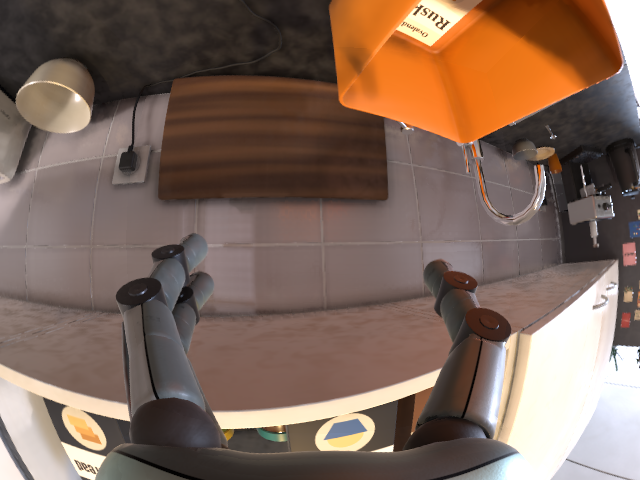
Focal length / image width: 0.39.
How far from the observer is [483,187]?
53.1cm

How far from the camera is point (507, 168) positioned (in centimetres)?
73.6

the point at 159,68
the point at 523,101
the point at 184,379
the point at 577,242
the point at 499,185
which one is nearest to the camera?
the point at 184,379

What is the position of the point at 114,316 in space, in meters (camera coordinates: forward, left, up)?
(0.334, 0.386, -0.144)

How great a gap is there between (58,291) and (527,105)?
0.915 meters

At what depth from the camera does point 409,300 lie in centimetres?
53.0

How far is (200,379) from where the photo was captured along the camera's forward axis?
0.163 metres

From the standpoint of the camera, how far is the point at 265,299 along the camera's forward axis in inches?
17.72

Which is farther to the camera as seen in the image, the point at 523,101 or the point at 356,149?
the point at 356,149

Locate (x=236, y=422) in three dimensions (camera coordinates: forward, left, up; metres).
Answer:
(0.122, 0.054, -0.118)

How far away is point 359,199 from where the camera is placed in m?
0.509

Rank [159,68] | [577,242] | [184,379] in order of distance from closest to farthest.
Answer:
1. [184,379]
2. [159,68]
3. [577,242]

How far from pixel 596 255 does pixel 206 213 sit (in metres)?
1.598

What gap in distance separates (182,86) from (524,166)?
4.125 feet

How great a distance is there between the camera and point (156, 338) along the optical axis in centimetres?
4.7

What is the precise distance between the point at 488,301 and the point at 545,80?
1.298 feet

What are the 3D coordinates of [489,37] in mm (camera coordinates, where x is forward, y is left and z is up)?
(235, -277, 330)

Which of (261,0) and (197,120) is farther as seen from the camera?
(197,120)

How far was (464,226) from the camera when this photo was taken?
2.021ft

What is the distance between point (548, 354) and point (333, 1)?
58.9 centimetres

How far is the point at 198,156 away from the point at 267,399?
424 mm

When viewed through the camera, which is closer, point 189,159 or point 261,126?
point 189,159

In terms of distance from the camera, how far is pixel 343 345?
0.851 feet
